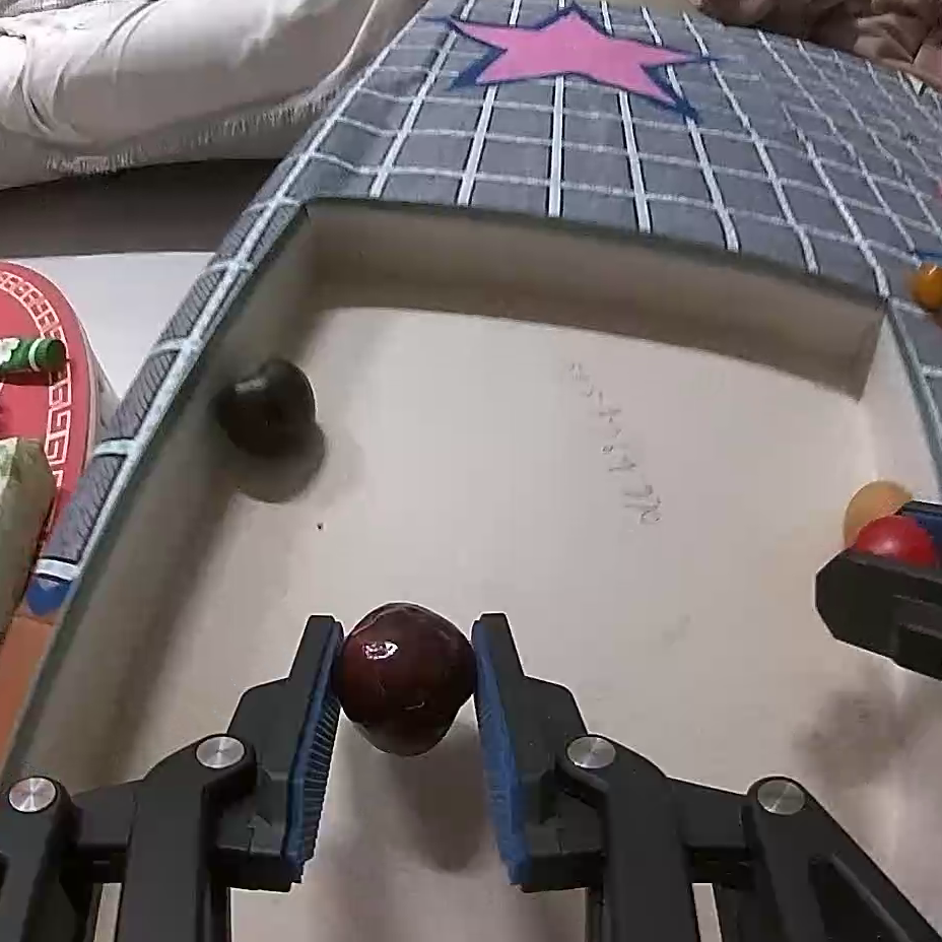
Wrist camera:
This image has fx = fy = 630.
**If a detector's box slid from the dark fruit near column 404, row 674 onto the tan round fruit near column 878, row 499 by mistake, did it slide left or right?**
right

**Taking x as the pixel column, increasing rightward, which object would argmax over x return: the tan round fruit near column 878, row 499 or the dark fruit near column 404, row 674?**
the tan round fruit

**Which of the tan round fruit near column 878, row 499 or the dark fruit near column 404, row 674 leaves more empty space between itself and the bottom of the image?**
the tan round fruit

